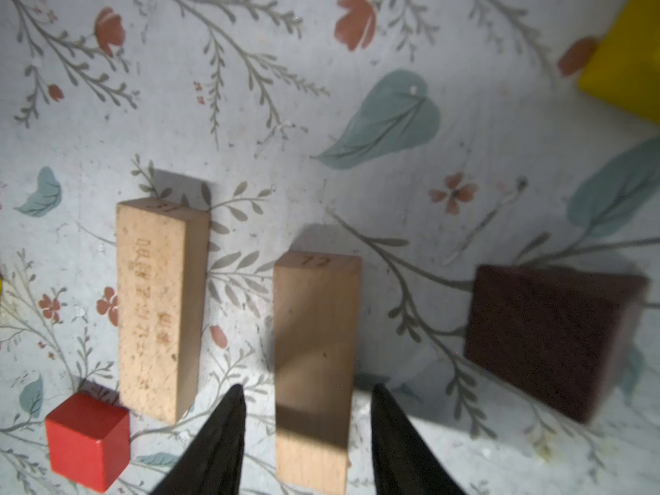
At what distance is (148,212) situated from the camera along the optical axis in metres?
0.079

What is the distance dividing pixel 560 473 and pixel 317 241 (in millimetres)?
105

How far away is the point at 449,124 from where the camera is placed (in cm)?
7.5

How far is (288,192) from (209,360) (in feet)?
0.232

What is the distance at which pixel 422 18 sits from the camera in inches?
2.76

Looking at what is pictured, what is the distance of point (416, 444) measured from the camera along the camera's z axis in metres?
0.071

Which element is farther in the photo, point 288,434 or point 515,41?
point 288,434

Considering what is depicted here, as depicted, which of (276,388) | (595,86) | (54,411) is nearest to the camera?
(595,86)

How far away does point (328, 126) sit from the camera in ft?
0.261

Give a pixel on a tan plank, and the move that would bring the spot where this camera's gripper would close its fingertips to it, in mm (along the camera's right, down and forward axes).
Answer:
(315,326), offset (4, -27, -15)

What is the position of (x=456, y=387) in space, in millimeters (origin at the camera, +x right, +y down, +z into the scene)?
(40, 43, 95)

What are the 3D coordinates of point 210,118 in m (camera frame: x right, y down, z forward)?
(-0.038, -0.038, 0.084)

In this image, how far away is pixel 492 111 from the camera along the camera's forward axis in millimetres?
73

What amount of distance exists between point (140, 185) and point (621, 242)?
0.471ft

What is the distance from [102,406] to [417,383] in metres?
0.140

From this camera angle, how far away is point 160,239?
0.265 ft

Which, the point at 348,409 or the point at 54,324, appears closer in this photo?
the point at 348,409

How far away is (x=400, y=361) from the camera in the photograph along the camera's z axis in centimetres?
9.5
